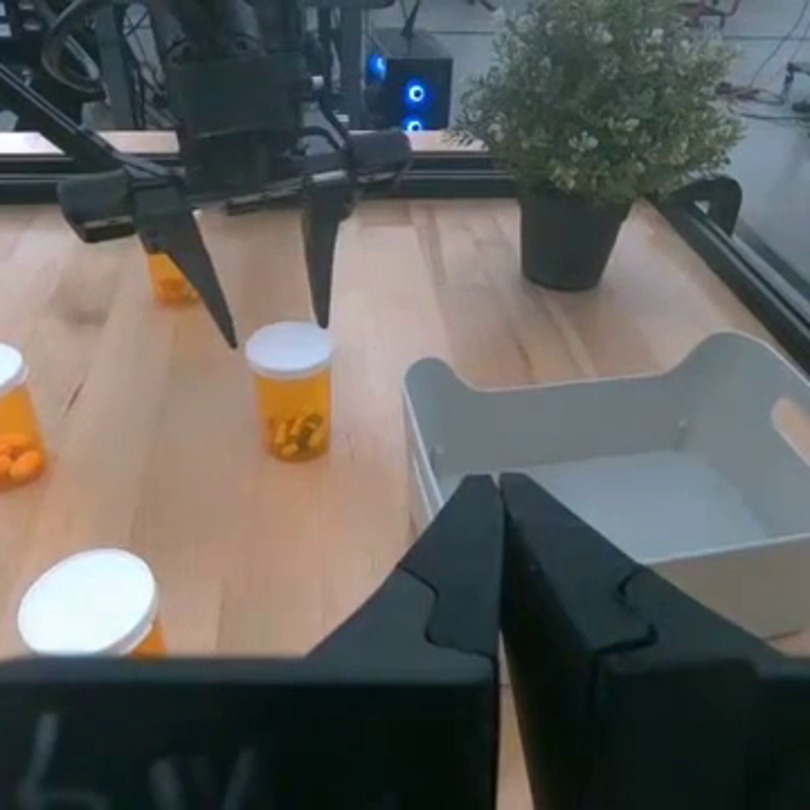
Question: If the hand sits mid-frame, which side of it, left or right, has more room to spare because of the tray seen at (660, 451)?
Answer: left

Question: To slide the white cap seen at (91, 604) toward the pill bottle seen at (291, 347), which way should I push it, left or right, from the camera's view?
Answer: right

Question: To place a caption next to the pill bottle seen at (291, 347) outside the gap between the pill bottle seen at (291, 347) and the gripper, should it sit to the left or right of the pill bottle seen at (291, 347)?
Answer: left

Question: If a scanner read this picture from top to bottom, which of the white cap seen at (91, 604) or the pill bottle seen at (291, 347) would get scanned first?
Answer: the pill bottle

